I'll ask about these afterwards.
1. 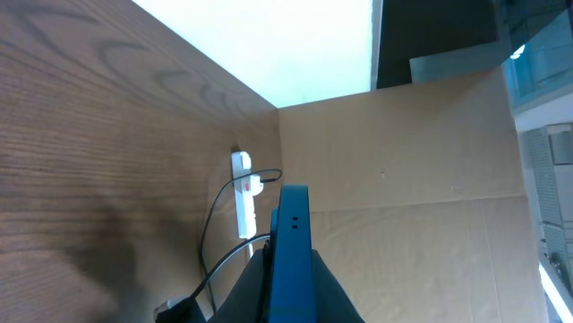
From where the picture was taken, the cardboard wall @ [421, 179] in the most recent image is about 954 millimeters away.
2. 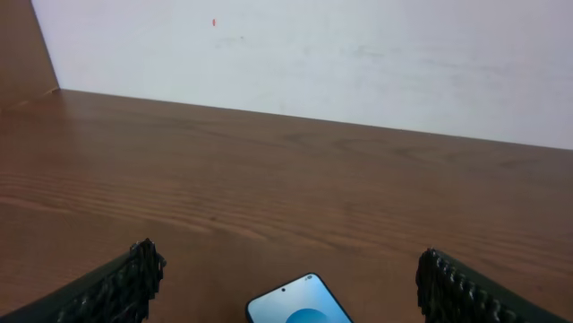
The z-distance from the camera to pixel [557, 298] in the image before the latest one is 2655 millimeters.
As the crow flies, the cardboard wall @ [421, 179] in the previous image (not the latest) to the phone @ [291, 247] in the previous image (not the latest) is 975 millimeters.
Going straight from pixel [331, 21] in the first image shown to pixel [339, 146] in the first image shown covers 547 millimeters.
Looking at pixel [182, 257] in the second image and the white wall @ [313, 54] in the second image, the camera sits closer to pixel [182, 257] in the second image.
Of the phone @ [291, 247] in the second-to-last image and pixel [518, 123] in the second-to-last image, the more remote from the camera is pixel [518, 123] in the second-to-last image.
